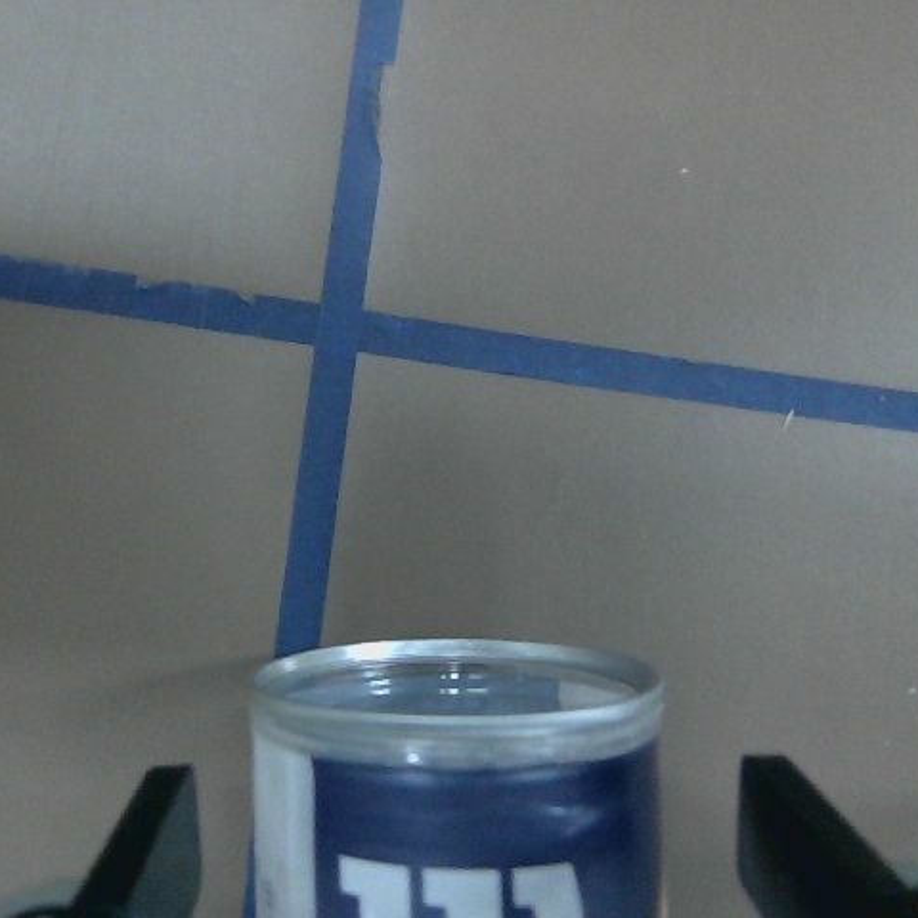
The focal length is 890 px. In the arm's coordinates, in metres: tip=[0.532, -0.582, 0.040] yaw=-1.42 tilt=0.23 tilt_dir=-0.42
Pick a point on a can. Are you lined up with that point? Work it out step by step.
Can: pixel (496, 827)
Going straight down, the gripper lands at: (428, 734)
Gap right in the image ~ 0.012 m
Gap up in the image ~ -0.016 m
Image right, in the arm's axes = (cos(yaw), sin(yaw)) = (cos(-1.42), sin(-1.42)) = (0.150, -0.989)
Image up, in the arm's axes = (-sin(yaw), cos(yaw)) = (0.989, 0.150)
Move = gap right * image right + gap up * image up = 0.012 * (0.150, -0.989) + (-0.016) * (0.989, 0.150) = (-0.014, -0.014) m
Target = tip + move = (0.532, -0.582) + (-0.014, -0.014) = (0.518, -0.596) m
Length of the move = sqrt((-0.014)**2 + (-0.014)**2) = 0.01980 m
Lined up (within 0.02 m)? 0.01980 < 0.02, so yes
